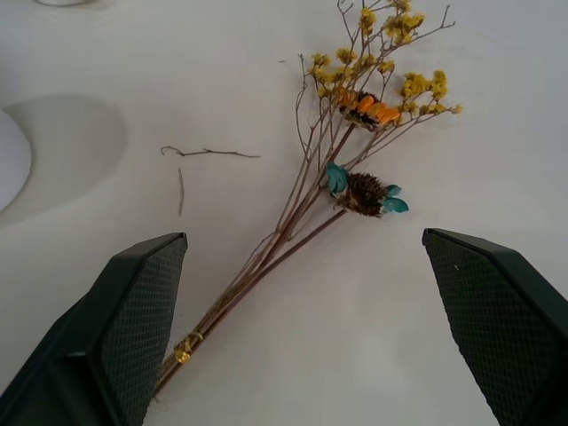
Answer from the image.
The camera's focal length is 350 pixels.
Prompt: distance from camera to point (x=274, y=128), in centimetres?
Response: 21.0 centimetres

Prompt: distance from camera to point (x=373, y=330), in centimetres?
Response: 16.4 centimetres

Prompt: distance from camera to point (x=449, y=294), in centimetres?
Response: 9.0 centimetres

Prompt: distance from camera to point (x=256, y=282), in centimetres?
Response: 16.8 centimetres

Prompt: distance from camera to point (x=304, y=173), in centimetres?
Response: 19.7 centimetres

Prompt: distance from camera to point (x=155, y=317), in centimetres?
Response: 7.9 centimetres

